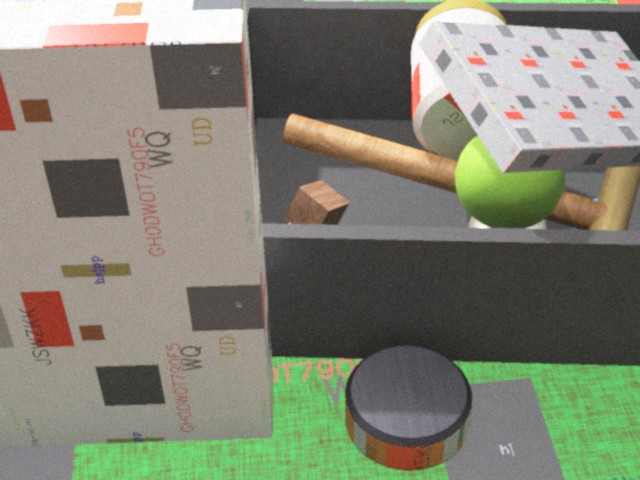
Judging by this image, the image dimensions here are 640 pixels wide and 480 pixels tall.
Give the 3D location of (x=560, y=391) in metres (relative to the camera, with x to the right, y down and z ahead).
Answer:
(0.170, 0.107, 0.729)

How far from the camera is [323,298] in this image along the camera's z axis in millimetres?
711

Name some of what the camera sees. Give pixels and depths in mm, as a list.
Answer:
- block [316, 205]: 740 mm

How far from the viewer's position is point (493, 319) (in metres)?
0.718

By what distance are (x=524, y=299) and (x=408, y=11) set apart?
0.988 feet

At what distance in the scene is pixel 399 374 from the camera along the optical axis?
2.288 feet

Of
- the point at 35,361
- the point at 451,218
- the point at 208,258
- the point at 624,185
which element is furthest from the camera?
the point at 451,218

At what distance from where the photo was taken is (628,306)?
703 mm

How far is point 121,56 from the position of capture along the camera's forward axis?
49.2cm

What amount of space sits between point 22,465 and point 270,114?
41.0 centimetres

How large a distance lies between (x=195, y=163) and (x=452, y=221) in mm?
364

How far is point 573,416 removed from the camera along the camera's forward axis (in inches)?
28.07

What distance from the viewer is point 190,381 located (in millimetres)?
659

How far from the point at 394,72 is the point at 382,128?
55 millimetres

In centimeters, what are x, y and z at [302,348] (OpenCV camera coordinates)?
(-1.3, 7.9, 74.8)

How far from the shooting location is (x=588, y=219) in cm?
77.0

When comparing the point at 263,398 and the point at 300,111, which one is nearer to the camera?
the point at 263,398
